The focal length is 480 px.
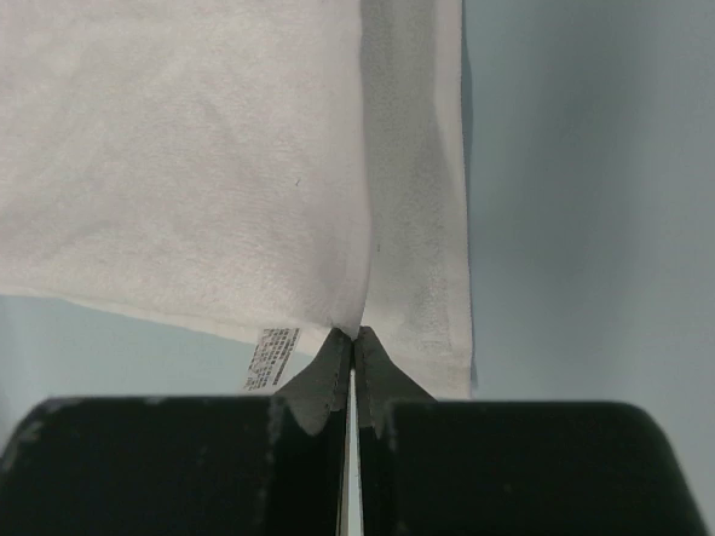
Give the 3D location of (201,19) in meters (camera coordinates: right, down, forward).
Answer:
(-0.070, -0.112, 0.209)

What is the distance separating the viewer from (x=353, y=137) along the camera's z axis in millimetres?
198

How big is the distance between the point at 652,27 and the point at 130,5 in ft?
0.719

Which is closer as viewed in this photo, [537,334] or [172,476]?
[172,476]

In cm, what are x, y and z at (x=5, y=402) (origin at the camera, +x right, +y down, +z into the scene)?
(-37.7, 14.4, 50.5)

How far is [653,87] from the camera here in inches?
5.59

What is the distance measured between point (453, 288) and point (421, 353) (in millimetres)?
37

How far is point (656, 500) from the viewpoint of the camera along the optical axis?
31mm

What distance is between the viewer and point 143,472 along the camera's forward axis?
0.034 metres

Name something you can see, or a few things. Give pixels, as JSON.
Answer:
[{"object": "small printed tag", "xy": [276, 356]}]

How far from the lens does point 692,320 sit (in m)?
0.159

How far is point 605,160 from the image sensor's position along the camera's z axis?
15.5cm

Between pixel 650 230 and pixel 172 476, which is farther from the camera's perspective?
pixel 650 230

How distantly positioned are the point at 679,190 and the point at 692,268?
2.6 centimetres

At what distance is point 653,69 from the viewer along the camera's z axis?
14.0 centimetres

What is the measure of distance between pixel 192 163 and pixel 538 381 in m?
0.190

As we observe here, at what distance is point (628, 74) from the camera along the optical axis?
14.4cm

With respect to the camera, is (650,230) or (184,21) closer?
(650,230)
